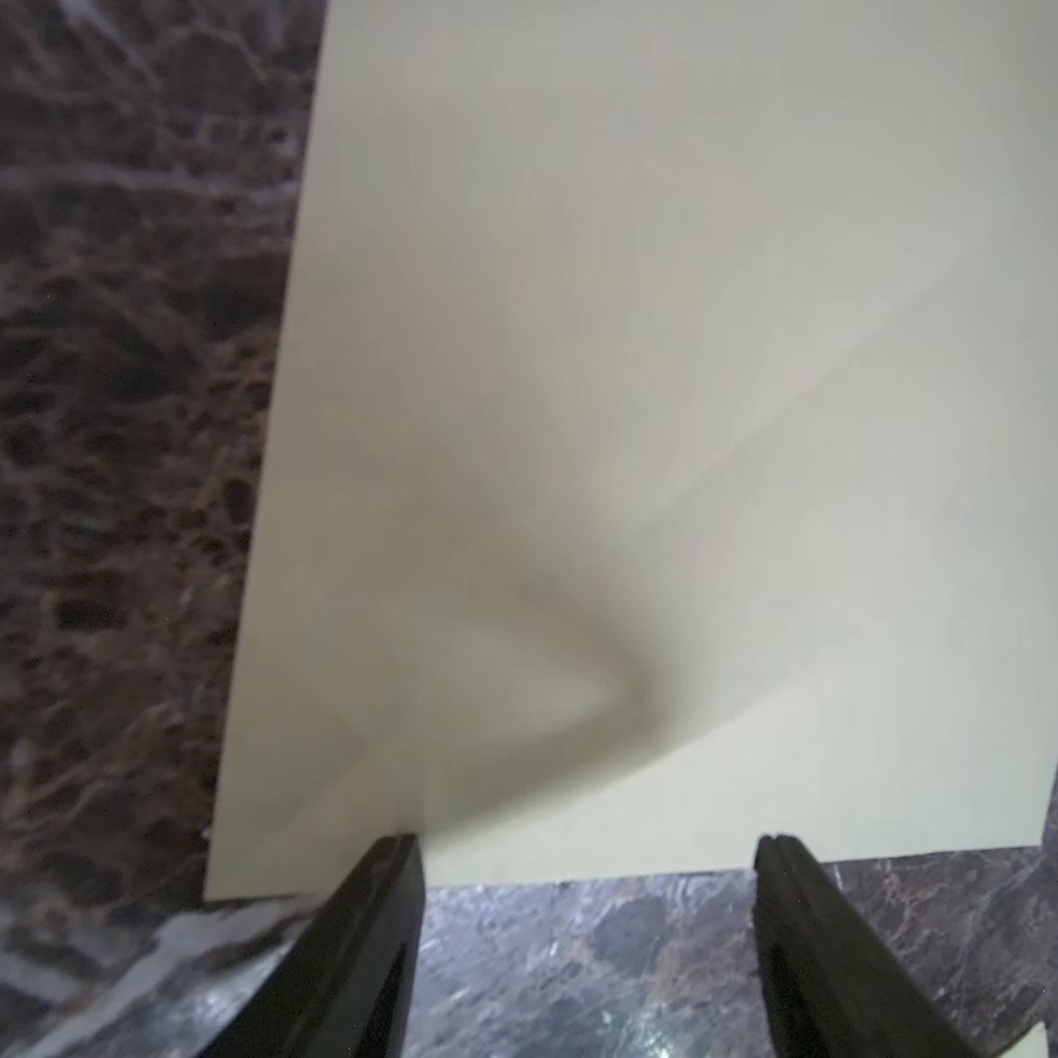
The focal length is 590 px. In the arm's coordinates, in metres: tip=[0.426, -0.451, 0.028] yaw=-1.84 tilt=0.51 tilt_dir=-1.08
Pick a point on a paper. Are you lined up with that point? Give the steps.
Paper: pixel (725, 292)
Going straight down, the gripper lands at: (558, 818)
Gap right in the picture ~ 0.032 m
Gap up in the picture ~ 0.088 m
Picture right, in the arm's axes = (cos(yaw), sin(yaw)) = (cos(-1.84), sin(-1.84)) = (-0.266, -0.964)
Picture up, in the arm's axes = (-sin(yaw), cos(yaw)) = (0.964, -0.266)
Move = gap right * picture right + gap up * picture up = 0.032 * (-0.266, -0.964) + 0.088 * (0.964, -0.266) = (0.076, -0.054) m
Target = tip + move = (0.426, -0.451) + (0.076, -0.054) = (0.502, -0.505) m
Length of the move = sqrt(0.076**2 + (-0.054)**2) = 0.093 m
Lined up (within 0.02 m)? 0.093 >= 0.02, so no
